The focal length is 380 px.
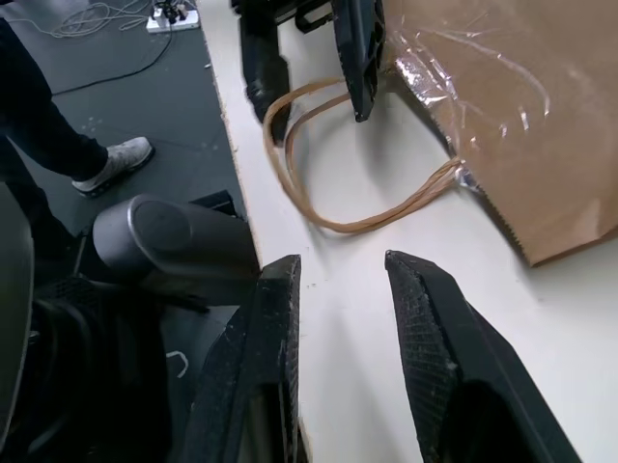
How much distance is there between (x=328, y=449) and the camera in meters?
0.137

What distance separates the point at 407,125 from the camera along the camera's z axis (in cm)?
20.4

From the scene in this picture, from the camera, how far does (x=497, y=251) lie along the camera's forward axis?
16.3 centimetres

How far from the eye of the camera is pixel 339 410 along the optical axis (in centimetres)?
14.4

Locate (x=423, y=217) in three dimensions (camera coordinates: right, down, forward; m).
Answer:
(0.055, -0.007, 0.179)

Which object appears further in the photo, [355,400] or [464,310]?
[355,400]

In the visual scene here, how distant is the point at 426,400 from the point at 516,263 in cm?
11.2

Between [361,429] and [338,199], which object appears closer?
[361,429]

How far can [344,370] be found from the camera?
151 mm

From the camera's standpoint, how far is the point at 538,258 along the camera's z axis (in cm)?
14.7

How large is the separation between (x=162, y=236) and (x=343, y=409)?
0.264 metres

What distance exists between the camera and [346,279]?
173mm

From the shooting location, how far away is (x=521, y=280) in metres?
0.154

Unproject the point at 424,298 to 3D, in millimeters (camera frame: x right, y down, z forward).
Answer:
(23, 13, 72)

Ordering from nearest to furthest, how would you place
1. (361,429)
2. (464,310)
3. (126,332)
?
(464,310) < (361,429) < (126,332)

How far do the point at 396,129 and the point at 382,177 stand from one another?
3.1 centimetres

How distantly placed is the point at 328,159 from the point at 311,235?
1.81 inches

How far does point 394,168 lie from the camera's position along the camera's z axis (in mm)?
195

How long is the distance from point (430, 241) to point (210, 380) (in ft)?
0.443

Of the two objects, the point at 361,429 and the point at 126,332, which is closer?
the point at 361,429

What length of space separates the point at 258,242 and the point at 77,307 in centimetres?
20.9

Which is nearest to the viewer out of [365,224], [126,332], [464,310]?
[464,310]

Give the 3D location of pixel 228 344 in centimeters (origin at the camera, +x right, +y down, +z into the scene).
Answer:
(-1.4, 2.0, 6.7)
